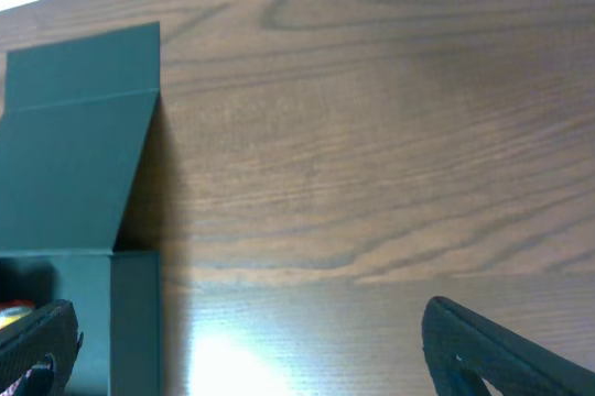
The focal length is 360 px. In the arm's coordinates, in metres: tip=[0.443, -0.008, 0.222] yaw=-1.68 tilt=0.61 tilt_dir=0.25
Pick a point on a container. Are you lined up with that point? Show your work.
Container: at (133, 319)
Going straight down, the gripper lands at: (308, 271)
Error right in the image: about -0.143 m
Error up in the image: about -0.041 m
Image right, in the arm's axes = (cos(yaw), sin(yaw)) = (cos(-1.68), sin(-1.68)) = (-0.109, -0.994)
Image up, in the arm's axes = (-sin(yaw), cos(yaw)) = (0.994, -0.109)
Move = error right * image right + error up * image up = -0.143 * (-0.109, -0.994) + (-0.041) * (0.994, -0.109) = (-0.025, 0.147) m
New position = tip + move = (0.443, -0.008) + (-0.025, 0.147) = (0.418, 0.139) m
Distance to move = sqrt((-0.025)^2 + 0.147^2) = 0.149 m
Lined up (within 0.02 m)? 0.149 >= 0.02, so no
